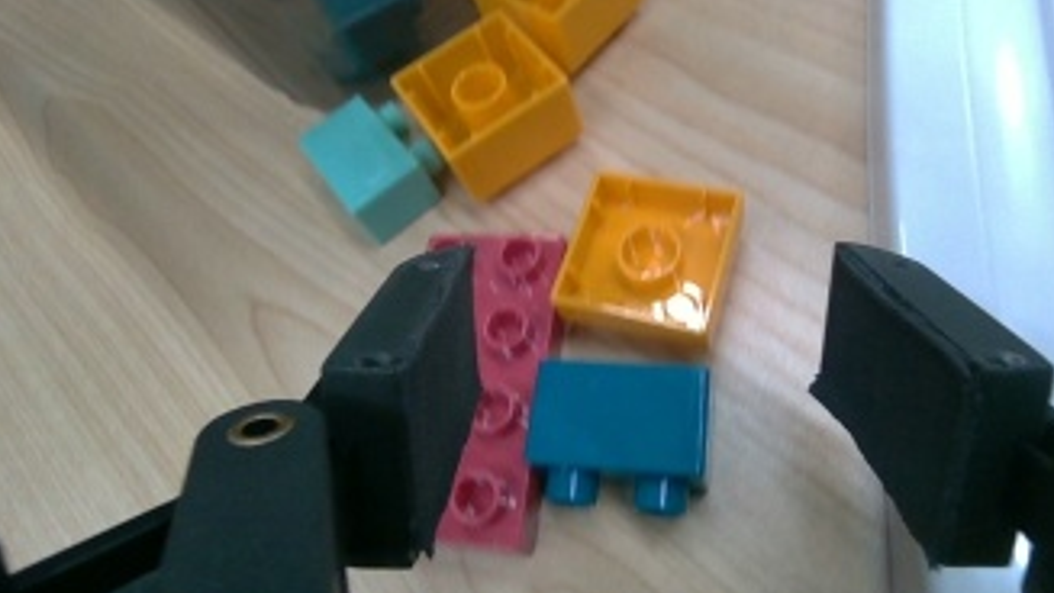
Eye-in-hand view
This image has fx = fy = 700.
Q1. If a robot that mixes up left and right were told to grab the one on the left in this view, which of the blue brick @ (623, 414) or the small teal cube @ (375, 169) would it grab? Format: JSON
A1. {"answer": "the blue brick"}

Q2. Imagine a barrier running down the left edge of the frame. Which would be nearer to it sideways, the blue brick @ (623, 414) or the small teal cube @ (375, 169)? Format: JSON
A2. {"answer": "the small teal cube"}

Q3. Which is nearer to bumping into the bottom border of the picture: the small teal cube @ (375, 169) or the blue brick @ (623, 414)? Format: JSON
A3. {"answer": "the blue brick"}

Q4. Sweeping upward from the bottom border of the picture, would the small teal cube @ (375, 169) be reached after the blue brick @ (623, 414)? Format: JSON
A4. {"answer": "yes"}

